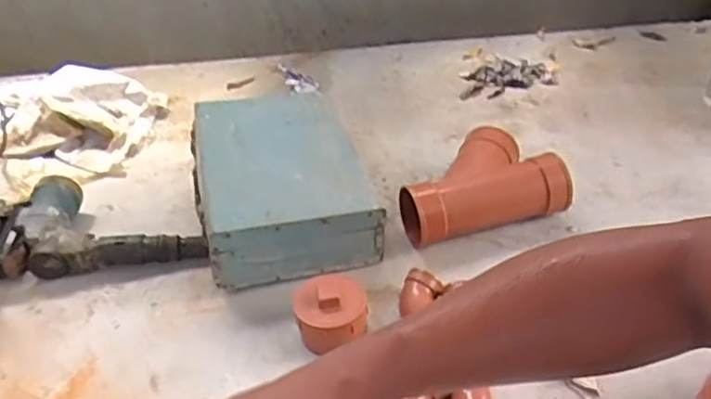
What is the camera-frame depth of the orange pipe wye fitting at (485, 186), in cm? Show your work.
Edge pixels: (399, 206), (566, 163)
Actual span parallel to the image plane ≈ 32.7 cm
Apparent span = sqrt((566 - 399)^2 + (206 - 163)^2) = 172 px
Focal length ≈ 640 px
Depth = focal length * actual span / apparent span = 640 * 32.7 / 172 = 121.7 cm
